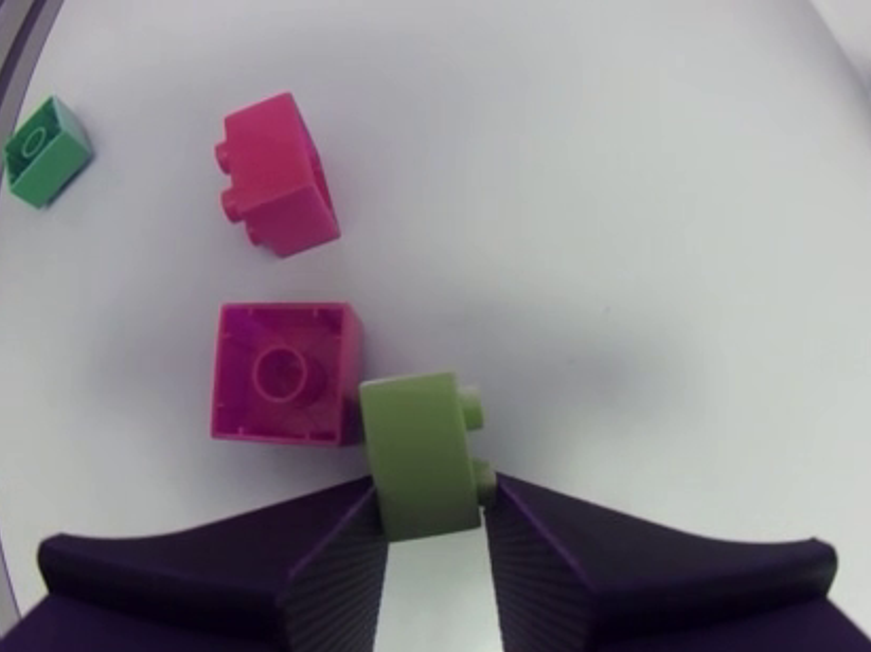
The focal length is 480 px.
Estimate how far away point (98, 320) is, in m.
0.129
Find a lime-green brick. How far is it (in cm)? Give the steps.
Location: (418, 413)
Endpoints: (414, 377), (444, 533)
Apparent size = √((444 - 414)² + (533 - 377)²) = 159 px
Actual size ≈ 3.2 cm
Depth = focal length × actual size / apparent size = 480 × 3.2 / 159 = 9.7 cm
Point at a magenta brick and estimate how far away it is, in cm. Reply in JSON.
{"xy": [278, 200], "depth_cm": 10.2}
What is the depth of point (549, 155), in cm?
13.5
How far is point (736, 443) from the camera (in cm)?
12.1
